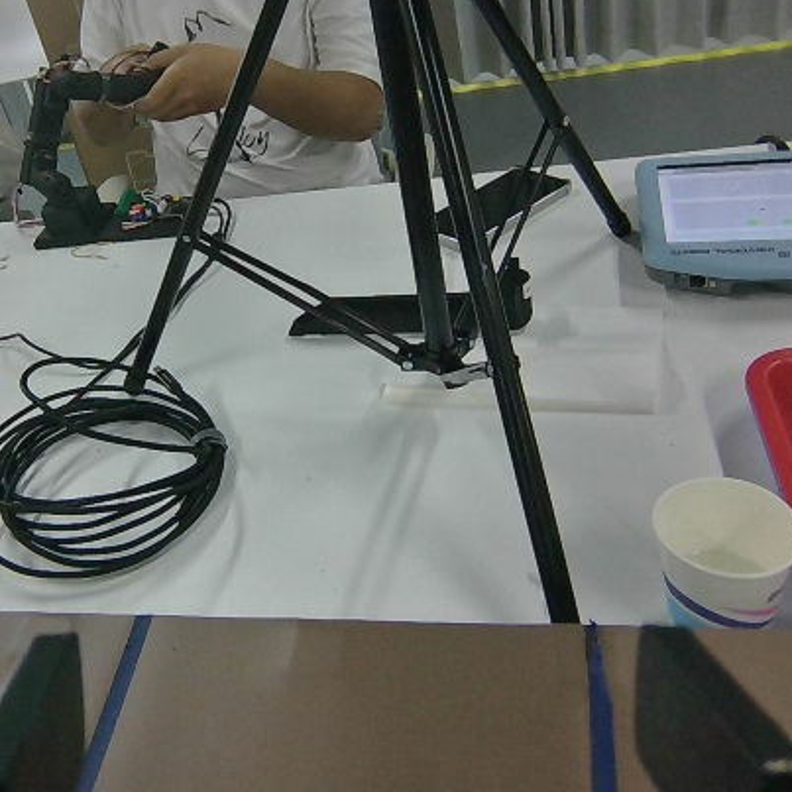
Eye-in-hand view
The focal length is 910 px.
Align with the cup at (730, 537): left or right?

Right

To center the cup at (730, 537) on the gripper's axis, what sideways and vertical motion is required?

Right: 218 mm, then down: 90 mm

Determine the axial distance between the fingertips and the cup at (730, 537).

Approximately 308 mm

